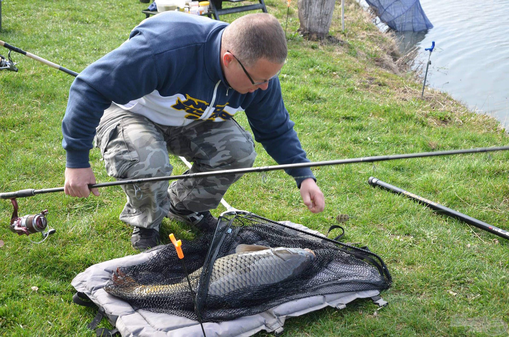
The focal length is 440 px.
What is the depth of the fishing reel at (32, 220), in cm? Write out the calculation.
Edge pixels: (10, 229), (55, 229)
True size: about 24.5 cm
Size in pixels = 55 - 10 = 45 px
Depth = focal length * true size / size in pixels = 440 * 24.5 / 45 = 239.6 cm
